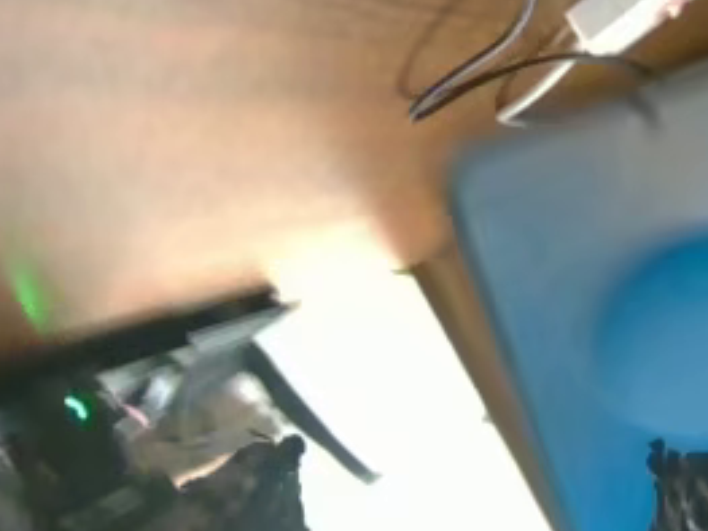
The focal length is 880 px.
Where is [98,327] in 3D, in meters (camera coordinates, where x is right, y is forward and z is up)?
(-0.153, 0.570, -0.036)

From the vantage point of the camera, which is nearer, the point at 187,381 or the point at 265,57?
the point at 265,57

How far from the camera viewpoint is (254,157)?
1.453ft

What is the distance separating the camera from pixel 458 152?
24.45 inches

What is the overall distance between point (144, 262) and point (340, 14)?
0.697 feet

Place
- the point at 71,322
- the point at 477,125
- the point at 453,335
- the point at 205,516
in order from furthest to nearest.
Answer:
the point at 453,335 → the point at 477,125 → the point at 71,322 → the point at 205,516

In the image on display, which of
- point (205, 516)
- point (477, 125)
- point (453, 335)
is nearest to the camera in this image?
point (205, 516)

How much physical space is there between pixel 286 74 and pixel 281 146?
0.246ft

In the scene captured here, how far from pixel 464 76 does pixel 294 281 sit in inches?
11.52

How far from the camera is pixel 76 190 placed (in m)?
0.378

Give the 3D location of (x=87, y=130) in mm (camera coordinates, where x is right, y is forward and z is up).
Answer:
(-96, 337, 50)

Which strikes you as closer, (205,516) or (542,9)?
(205,516)

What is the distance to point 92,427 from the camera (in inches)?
22.52

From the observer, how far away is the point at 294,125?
1.403 ft

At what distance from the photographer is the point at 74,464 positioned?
0.558 m

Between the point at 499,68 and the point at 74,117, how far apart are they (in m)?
0.259

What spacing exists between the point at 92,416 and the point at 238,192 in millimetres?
190

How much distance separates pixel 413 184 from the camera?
636 mm

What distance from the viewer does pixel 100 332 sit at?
0.586m

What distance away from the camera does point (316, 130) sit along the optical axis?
0.447m

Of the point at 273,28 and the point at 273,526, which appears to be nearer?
the point at 273,526

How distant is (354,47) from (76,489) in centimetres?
32.5

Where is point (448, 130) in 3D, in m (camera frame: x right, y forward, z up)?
(0.062, 0.562, 0.087)
